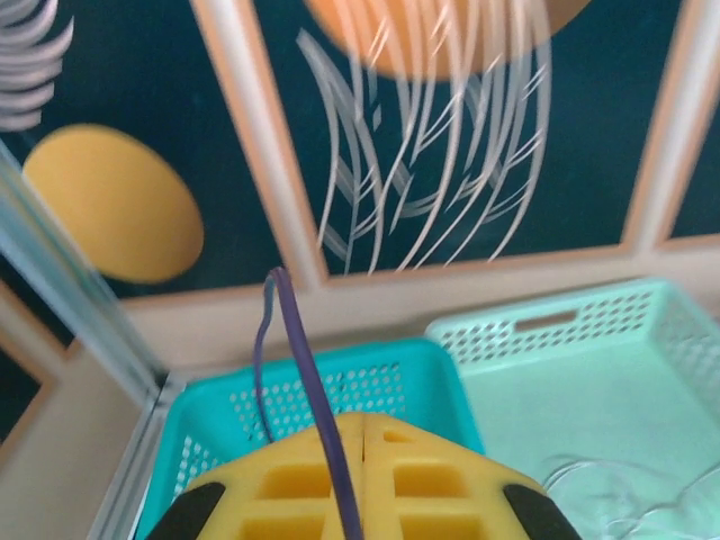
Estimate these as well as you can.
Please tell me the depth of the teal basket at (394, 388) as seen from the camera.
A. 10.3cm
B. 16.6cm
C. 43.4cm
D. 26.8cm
C
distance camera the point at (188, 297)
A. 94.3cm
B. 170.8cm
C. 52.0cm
C
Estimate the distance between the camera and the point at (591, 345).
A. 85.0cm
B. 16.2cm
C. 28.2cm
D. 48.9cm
D
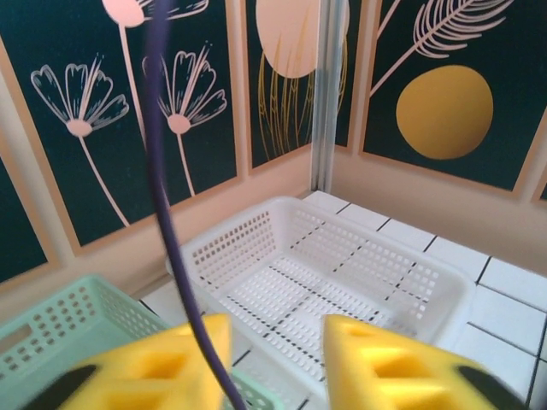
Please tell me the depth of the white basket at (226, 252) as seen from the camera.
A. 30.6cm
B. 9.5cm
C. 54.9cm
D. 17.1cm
C
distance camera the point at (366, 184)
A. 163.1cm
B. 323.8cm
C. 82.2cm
C
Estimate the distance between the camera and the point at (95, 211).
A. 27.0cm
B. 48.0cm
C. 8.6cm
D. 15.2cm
B
